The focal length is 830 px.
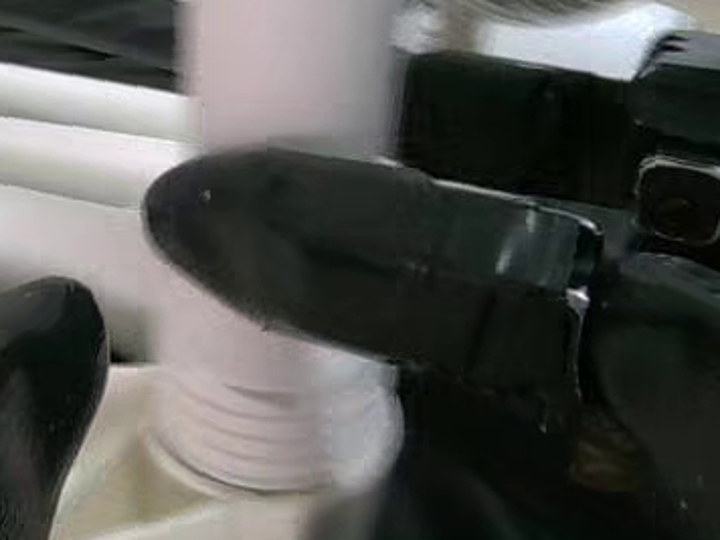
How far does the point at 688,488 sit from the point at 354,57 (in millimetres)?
66

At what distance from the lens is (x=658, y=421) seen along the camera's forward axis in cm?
8.5

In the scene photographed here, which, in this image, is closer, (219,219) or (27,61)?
(219,219)

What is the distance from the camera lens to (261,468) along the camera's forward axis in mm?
147

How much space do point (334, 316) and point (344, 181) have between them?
0.016 meters

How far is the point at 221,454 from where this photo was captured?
0.146 metres

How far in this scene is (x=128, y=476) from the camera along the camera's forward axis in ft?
0.497

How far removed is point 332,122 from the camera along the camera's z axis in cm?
11.5

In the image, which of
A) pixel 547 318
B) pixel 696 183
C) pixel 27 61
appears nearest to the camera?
pixel 547 318

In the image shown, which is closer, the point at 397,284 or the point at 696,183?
the point at 397,284

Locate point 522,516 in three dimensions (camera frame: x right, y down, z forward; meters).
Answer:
(0.036, 0.055, 0.195)

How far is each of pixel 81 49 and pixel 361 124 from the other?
0.345m

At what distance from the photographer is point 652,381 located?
3.36 inches

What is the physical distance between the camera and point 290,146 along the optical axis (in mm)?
117

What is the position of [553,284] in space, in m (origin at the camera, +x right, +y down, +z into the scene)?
(0.020, 0.001, 0.089)

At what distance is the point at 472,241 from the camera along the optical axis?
92 millimetres

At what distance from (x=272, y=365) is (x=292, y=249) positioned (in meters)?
0.046

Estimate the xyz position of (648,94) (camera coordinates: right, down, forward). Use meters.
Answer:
(0.043, -0.027, 0.127)

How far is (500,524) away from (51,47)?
1.118ft

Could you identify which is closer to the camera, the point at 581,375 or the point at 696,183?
the point at 581,375

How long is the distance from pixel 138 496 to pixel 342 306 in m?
0.075

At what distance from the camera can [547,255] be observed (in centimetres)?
9.1

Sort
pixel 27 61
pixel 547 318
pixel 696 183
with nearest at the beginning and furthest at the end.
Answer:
pixel 547 318
pixel 696 183
pixel 27 61
